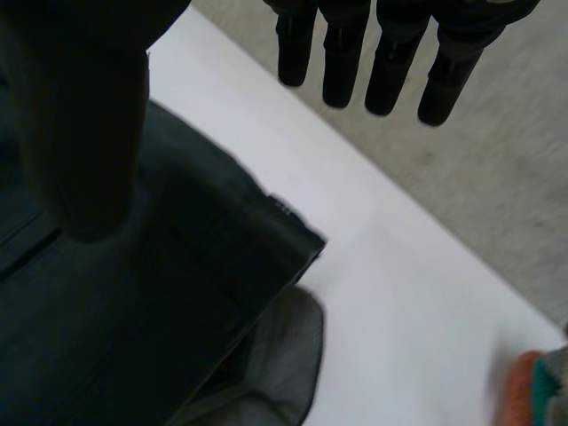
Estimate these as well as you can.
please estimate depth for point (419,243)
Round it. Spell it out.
fifty-three centimetres
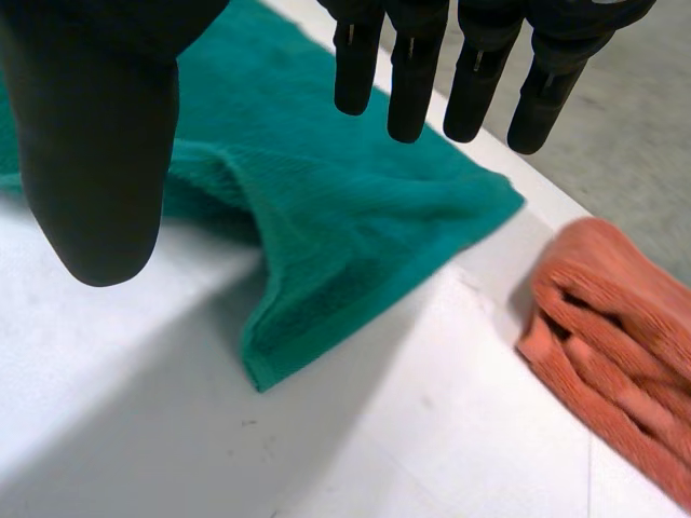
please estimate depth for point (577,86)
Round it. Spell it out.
fifty-five centimetres
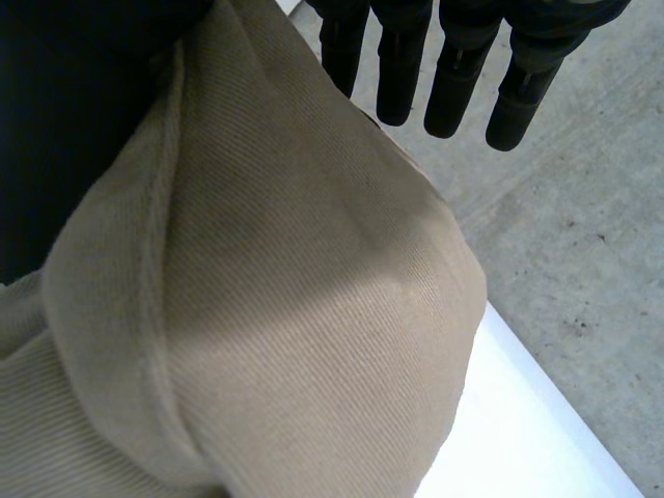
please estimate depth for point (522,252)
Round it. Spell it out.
fifty-eight centimetres
